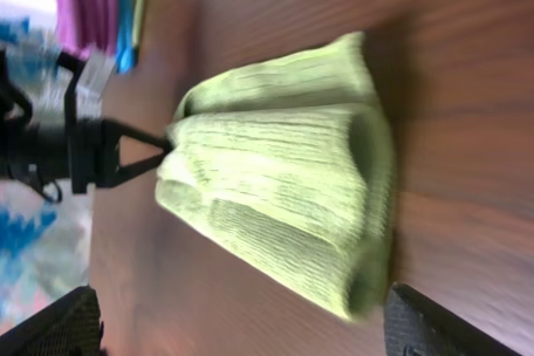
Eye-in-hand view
Relative to the gripper, how far over to the left or right is the green cloth seen at x=275, y=173, in centimetres? Roughly is fine.
Close to 2 cm right.
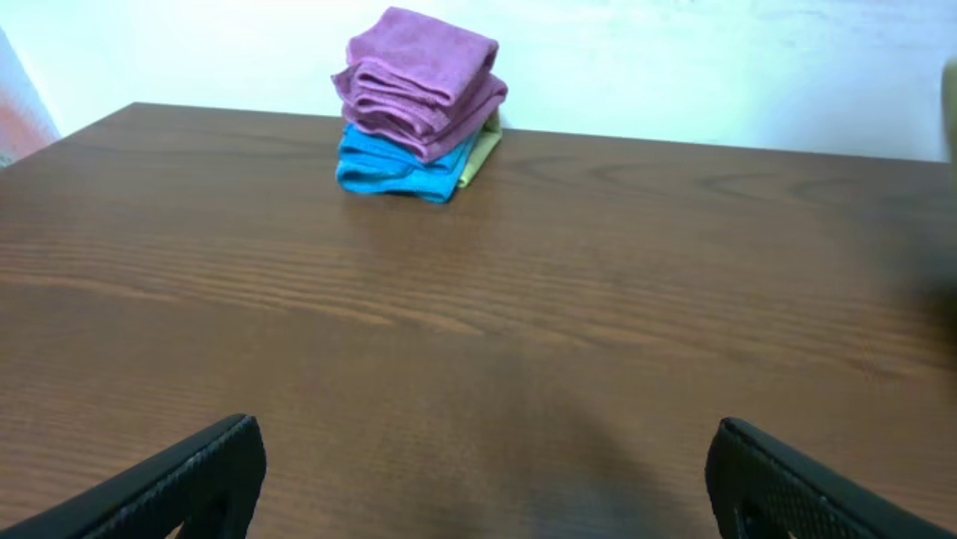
Relative to the gripper, how far over to the left or right is the blue cloth seen at x=380, y=169, in centimetres? Roughly is fine.
Close to 9 cm left.
